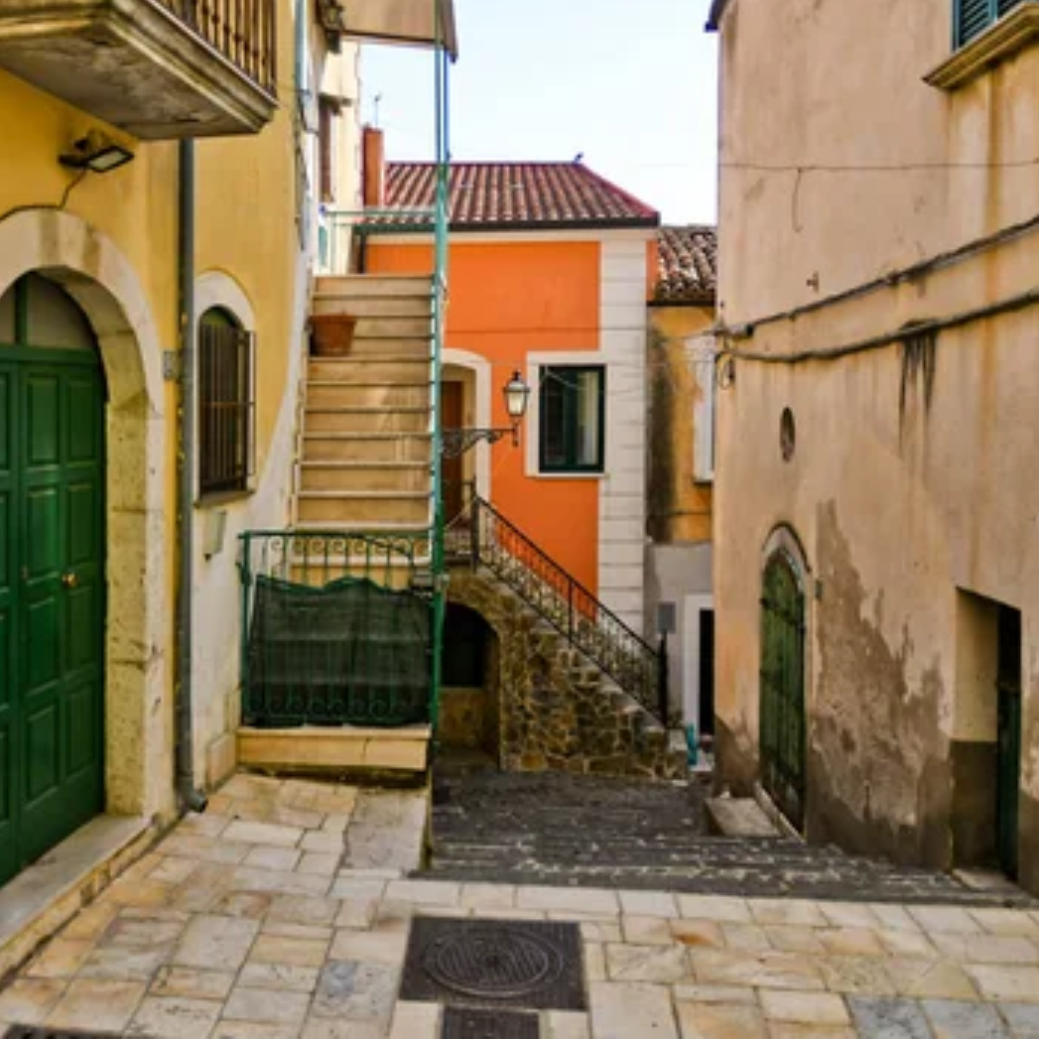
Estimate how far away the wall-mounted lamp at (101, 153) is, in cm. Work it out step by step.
Edge pixels: (59, 151), (135, 158)
Physical size ≈ 32.7 cm
Apparent size = √((135 − 59)² + (158 − 151)²) = 76 px
Focal length ≈ 1230 px
Distance = focal length × physical size ÷ apparent size = 1230 × 32.7 ÷ 76 = 529.2 cm
